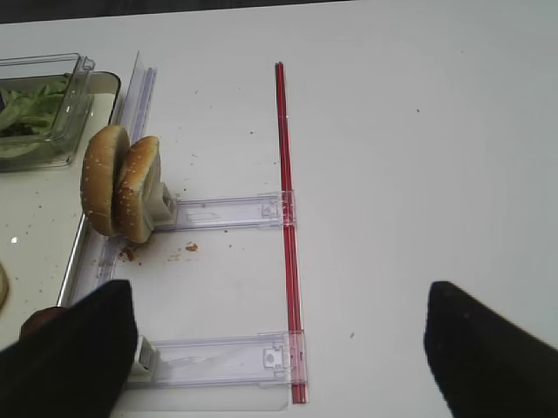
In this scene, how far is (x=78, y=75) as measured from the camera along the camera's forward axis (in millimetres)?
491

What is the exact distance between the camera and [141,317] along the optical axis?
13.79 inches

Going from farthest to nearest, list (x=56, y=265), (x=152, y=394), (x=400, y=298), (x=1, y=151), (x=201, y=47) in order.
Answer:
(x=201, y=47) > (x=1, y=151) > (x=56, y=265) > (x=400, y=298) > (x=152, y=394)

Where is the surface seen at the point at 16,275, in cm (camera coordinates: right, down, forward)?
(-23.3, 7.0, 37.7)

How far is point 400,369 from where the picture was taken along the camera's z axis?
31.8 cm

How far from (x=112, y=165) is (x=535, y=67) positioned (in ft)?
1.615

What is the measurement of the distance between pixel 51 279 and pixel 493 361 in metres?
0.379

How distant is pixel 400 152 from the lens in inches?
17.52

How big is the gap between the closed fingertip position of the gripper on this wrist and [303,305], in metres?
0.239

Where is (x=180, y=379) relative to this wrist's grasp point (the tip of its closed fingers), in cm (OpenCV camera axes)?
(-7.5, 10.4, 20.0)

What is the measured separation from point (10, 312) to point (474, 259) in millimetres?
394

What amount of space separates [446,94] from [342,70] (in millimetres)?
127

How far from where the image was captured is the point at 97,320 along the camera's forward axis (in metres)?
0.097

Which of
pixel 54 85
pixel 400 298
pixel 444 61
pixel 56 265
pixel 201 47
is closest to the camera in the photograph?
pixel 400 298

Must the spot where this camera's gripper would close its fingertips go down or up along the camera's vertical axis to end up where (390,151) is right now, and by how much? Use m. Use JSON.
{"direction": "up", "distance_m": 0.080}

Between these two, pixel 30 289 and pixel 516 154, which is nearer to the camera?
pixel 30 289

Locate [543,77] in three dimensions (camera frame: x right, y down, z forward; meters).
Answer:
(0.308, -0.139, 0.504)

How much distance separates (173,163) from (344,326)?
0.243m

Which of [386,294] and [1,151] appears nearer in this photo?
[386,294]

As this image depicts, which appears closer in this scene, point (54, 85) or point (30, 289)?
point (30, 289)

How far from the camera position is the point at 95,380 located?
9.7 cm

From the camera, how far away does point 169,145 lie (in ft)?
1.529

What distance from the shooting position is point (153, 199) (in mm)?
363

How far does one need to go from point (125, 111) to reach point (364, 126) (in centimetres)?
27.6

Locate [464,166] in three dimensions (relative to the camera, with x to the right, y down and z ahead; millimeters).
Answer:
(184, -29, 430)

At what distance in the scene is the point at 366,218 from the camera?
39.8 centimetres

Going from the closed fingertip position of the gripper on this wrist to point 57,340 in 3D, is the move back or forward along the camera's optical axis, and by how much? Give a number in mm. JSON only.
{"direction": "back", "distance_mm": 34}
